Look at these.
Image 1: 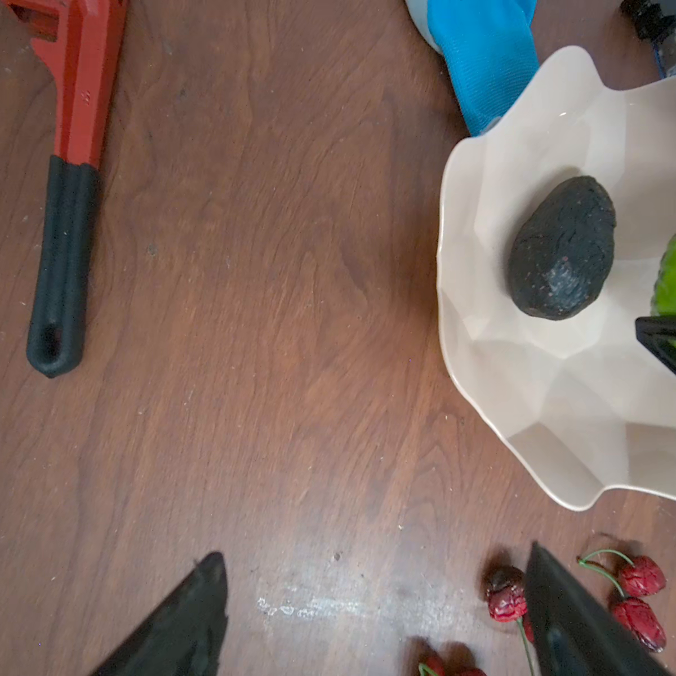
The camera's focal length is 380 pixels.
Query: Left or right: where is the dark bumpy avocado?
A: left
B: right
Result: B
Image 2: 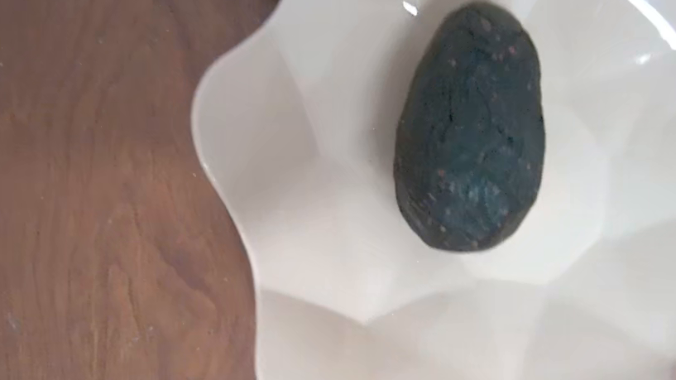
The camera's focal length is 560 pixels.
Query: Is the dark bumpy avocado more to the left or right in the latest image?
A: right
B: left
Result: A
